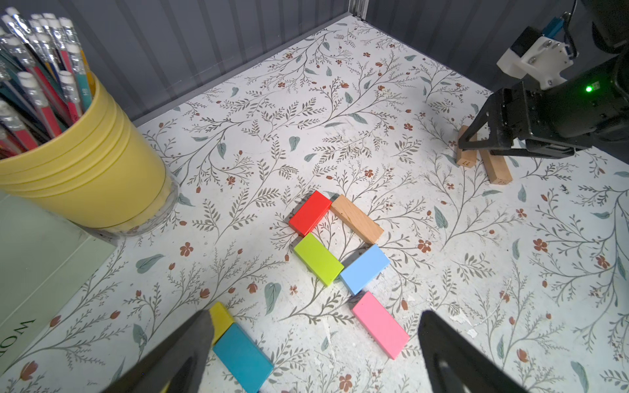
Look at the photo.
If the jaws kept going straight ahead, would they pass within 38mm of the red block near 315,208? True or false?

false

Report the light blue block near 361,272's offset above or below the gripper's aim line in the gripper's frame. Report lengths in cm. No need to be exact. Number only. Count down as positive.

11

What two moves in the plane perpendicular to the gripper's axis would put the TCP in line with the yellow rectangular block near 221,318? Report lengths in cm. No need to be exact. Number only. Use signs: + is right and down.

[-10, 13]

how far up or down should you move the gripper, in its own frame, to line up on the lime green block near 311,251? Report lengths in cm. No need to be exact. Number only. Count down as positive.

10

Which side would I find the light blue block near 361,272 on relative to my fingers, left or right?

right

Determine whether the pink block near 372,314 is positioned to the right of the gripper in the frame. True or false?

true

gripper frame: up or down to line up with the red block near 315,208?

down

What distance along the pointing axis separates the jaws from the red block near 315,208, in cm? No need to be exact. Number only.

20

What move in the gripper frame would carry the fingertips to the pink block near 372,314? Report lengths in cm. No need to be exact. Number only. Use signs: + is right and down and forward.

[6, 13, 10]

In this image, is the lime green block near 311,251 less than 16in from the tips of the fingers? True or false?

true

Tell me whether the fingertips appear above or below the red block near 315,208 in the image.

below

